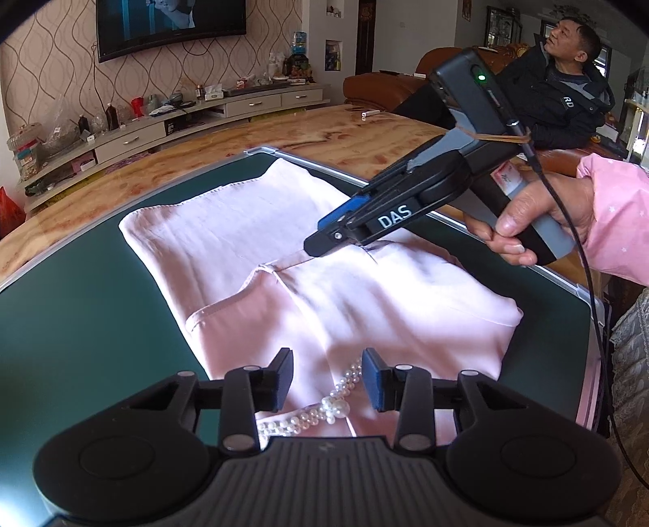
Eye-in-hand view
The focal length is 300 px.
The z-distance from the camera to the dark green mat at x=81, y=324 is 0.212 m.
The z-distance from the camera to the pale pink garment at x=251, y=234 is 0.310 m.
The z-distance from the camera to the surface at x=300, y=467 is 0.052 m.
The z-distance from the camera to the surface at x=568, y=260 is 0.332 m.
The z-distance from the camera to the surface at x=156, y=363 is 0.196 m.
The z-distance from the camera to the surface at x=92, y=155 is 1.229 m.
